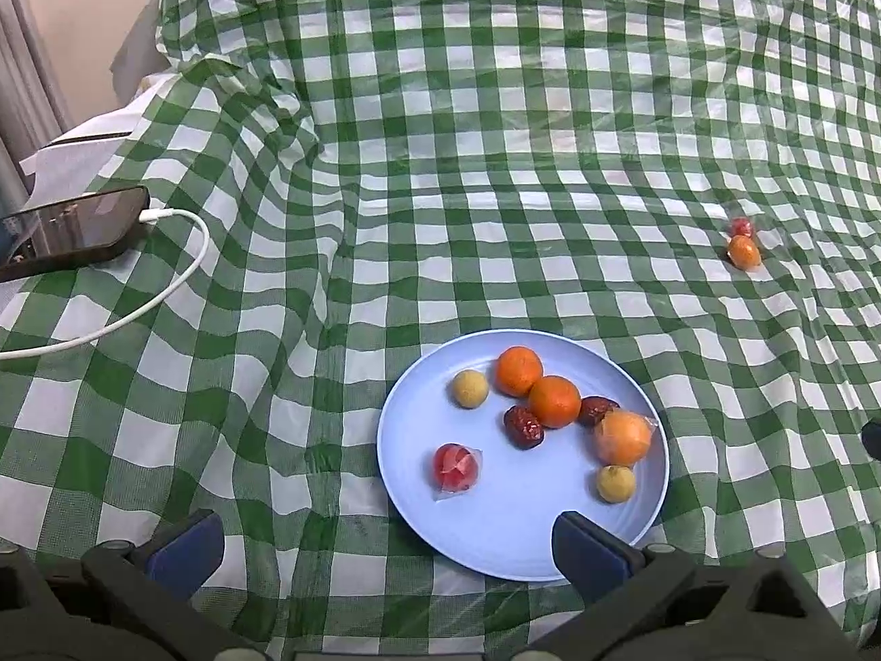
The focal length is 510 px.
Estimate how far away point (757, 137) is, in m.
0.513
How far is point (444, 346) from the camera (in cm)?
37.6
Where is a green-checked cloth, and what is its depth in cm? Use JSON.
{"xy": [423, 143], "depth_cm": 58.0}
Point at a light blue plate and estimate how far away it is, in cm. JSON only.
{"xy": [494, 529], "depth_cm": 30.8}
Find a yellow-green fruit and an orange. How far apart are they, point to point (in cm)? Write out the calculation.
Yellow-green fruit: at (467, 388), depth ~ 35.8 cm
Orange: at (554, 397), depth ~ 33.8 cm
Difference across the image ~ 5.9 cm
Depth difference = 35.8 - 33.8 = 2.0 cm
Distance = sqrt(difference across the image**2 + depth difference**2) = sqrt(5.9**2 + 2.0**2) = 6.2 cm
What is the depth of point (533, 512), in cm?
31.3
